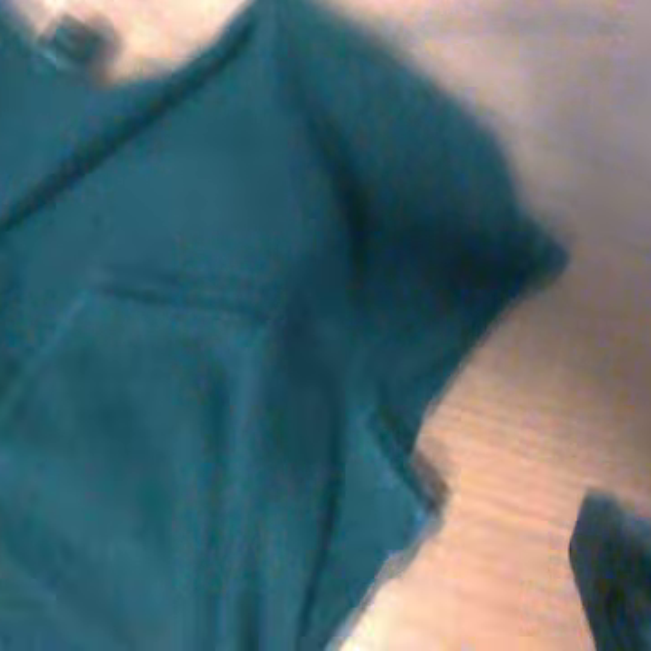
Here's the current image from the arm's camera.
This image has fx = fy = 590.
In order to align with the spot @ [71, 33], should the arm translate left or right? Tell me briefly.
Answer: The spot @ [71, 33] is positioned to the gripper's left.
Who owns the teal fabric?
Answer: Can't tell from the photo
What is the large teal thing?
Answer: A piece of fabric, likely a garment
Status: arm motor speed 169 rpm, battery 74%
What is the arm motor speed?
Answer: 169 rpm
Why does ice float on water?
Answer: Ice floats because it is less dense than liquid water.
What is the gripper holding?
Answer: It doesn't appear to be holding anything, though the view is blurry.
